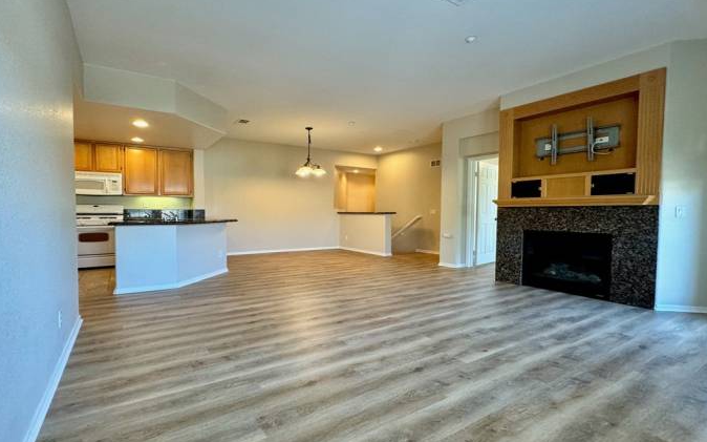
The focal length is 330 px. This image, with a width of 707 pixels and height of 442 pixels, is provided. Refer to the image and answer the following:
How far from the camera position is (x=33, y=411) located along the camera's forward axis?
146cm

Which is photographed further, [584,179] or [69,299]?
[584,179]

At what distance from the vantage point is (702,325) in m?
3.41

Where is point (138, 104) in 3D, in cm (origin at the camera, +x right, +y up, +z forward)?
(-274, 148, 403)

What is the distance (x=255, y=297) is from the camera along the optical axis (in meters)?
4.02

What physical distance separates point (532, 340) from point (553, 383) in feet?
2.45

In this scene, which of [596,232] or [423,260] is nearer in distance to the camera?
[596,232]

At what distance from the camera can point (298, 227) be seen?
897 centimetres

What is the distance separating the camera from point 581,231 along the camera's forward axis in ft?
14.7

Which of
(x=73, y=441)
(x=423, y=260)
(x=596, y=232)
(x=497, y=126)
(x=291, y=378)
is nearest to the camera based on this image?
(x=73, y=441)

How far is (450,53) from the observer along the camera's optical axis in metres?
3.79

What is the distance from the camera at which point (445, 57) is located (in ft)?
12.8

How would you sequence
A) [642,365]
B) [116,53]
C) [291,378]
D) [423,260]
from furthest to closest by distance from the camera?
1. [423,260]
2. [116,53]
3. [642,365]
4. [291,378]

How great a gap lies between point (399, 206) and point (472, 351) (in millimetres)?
7207

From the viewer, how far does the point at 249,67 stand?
3.95m

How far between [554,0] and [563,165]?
243 cm

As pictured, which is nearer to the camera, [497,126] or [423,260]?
[497,126]

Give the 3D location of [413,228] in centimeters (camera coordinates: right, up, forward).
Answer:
(161, -20, 929)

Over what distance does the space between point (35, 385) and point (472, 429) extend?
2.14 metres

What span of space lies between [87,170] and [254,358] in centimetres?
570

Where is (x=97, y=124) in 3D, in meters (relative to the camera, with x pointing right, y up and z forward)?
(-3.85, 1.45, 4.70)

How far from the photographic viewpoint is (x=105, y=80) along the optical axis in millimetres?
3825

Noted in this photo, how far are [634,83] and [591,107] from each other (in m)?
0.52
